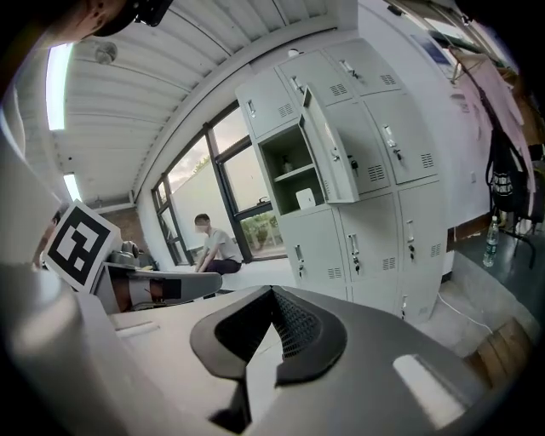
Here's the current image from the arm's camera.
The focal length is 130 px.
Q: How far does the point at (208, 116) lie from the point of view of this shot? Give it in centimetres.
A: The camera is 145.3 centimetres from the point at (208, 116).
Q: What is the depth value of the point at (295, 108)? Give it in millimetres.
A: Its depth is about 514 millimetres.
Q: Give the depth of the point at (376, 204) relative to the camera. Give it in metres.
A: I'd say 0.474 metres.
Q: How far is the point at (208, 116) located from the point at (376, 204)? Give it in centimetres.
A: They're about 223.5 centimetres apart.
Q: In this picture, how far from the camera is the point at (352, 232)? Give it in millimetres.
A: It's roughly 541 millimetres from the lens.
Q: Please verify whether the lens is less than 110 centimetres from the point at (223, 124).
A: No
